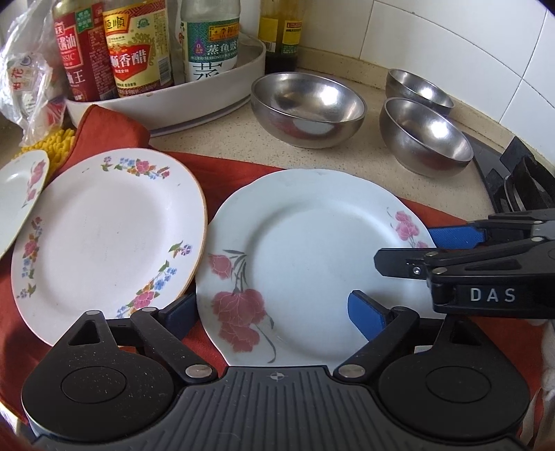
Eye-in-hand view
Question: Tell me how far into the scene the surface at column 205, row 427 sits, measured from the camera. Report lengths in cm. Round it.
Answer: I'd estimate 4 cm.

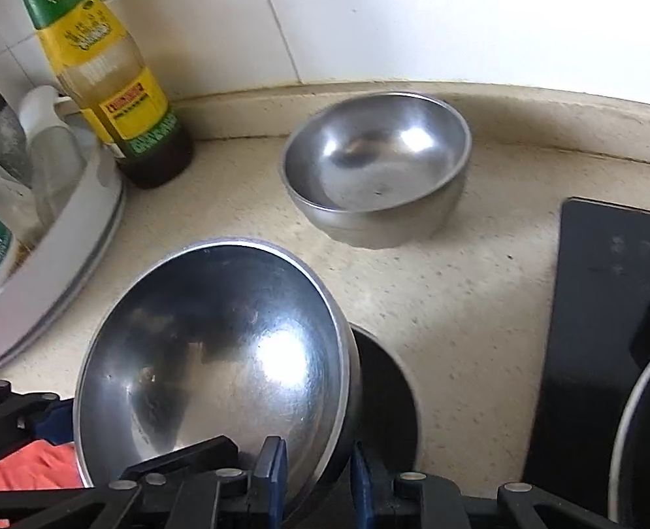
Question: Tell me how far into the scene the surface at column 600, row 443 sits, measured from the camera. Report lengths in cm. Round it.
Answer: I'd estimate 20 cm.

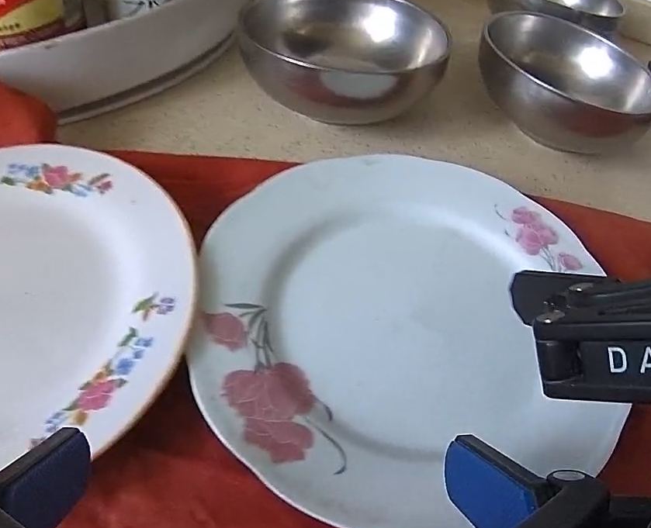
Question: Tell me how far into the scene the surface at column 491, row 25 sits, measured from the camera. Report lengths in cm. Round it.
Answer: I'd estimate 33 cm.

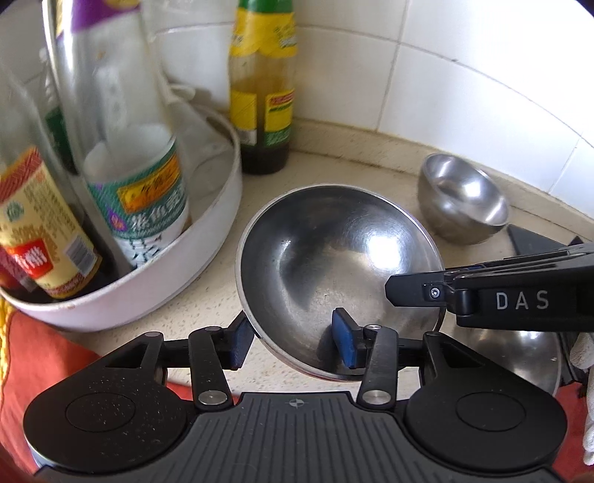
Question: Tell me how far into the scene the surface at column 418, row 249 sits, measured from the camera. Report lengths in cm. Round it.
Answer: I'd estimate 16 cm.

